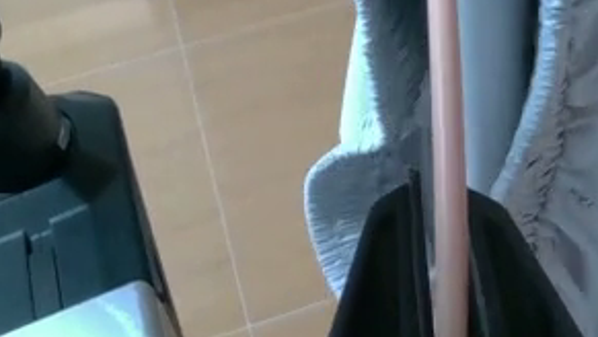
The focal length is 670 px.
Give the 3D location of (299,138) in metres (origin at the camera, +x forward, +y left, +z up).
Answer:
(1.478, -0.006, 0.063)

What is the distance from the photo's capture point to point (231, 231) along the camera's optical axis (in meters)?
1.37

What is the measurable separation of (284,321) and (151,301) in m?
0.77

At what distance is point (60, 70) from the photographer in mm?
1816

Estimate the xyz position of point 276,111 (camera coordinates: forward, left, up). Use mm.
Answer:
(1543, 44, 125)

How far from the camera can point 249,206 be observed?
4.579 ft

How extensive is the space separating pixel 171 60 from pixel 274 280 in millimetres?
724

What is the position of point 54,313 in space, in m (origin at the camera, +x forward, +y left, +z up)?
(0.475, 0.167, -0.102)

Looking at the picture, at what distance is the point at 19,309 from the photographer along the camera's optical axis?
484mm

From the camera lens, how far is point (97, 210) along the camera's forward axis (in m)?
0.53

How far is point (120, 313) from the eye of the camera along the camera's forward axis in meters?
0.46

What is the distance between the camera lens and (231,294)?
1275 mm

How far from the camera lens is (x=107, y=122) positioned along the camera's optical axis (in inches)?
23.25

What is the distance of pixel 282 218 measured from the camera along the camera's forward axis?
135.6 cm

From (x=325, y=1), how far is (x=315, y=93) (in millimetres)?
314
